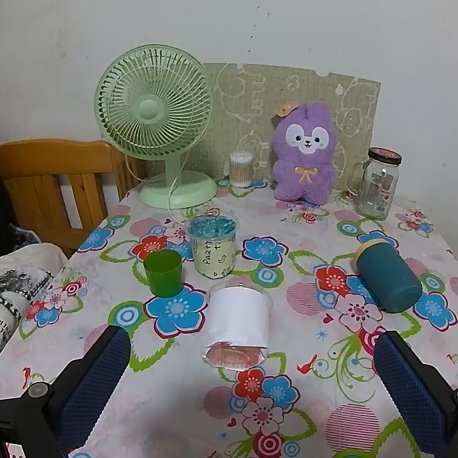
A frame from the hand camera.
Input: Edge to edge, how wide is the small green cup at (x=163, y=265) in meters?
Output: 0.047 m.
Input: The small green cup at (x=163, y=265) is how far from the green fan at (x=155, y=93) in meters?
Output: 0.282 m.
